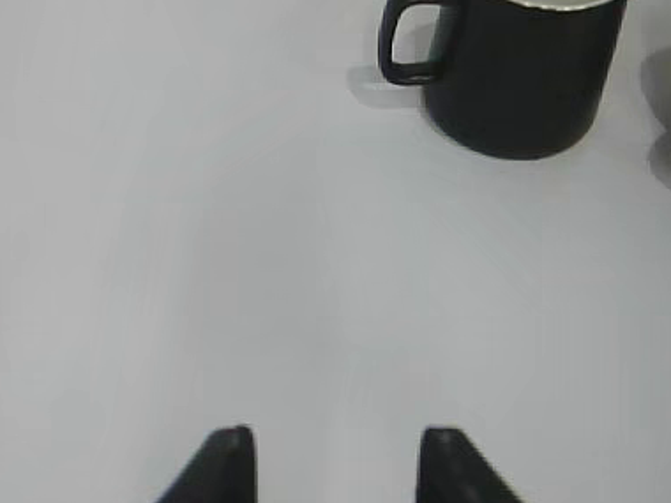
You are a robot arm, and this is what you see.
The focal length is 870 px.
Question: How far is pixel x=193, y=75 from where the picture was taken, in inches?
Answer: 18.4 in

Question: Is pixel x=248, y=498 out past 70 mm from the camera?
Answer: yes

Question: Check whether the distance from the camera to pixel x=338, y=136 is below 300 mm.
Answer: no

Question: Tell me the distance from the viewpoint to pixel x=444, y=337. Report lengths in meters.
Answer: 0.357 m

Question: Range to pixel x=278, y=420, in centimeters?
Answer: 32.6 cm

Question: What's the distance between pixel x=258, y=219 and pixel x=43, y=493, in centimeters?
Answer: 15.3 cm

